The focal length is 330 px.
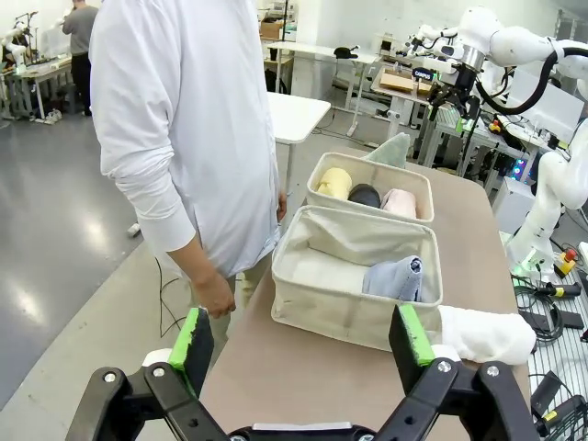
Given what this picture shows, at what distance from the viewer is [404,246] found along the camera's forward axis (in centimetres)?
67.3

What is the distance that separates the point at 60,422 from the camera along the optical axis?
0.978m

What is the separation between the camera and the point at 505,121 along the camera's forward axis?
2145 millimetres

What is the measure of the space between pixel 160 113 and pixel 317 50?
314.9cm

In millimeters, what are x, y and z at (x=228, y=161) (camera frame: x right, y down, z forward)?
(-129, -126, 646)

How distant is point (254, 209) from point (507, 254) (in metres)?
0.907

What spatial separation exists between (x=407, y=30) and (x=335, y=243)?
424.2cm

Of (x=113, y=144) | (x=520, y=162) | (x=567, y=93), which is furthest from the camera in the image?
(x=520, y=162)

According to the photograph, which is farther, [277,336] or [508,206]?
[508,206]

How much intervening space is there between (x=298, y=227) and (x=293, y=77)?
11.708ft

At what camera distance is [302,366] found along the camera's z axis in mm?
523

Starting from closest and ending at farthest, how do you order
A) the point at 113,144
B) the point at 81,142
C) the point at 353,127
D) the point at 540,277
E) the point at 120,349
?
the point at 113,144
the point at 540,277
the point at 120,349
the point at 81,142
the point at 353,127

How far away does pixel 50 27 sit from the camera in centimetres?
311.9

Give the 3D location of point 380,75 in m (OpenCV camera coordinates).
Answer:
(0.636, -1.079, 2.199)

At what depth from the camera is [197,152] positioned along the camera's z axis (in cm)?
59.2

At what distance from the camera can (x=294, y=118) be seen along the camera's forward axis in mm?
1382

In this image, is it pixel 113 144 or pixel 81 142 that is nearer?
pixel 113 144

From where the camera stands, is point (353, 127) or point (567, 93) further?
point (353, 127)

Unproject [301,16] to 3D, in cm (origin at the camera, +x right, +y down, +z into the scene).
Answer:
(9.8, -234.9, 325.1)

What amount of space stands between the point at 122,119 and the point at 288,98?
1.279 m

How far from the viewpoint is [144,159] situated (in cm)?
49.3

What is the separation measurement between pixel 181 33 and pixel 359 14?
429.1cm

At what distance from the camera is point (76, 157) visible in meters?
2.665
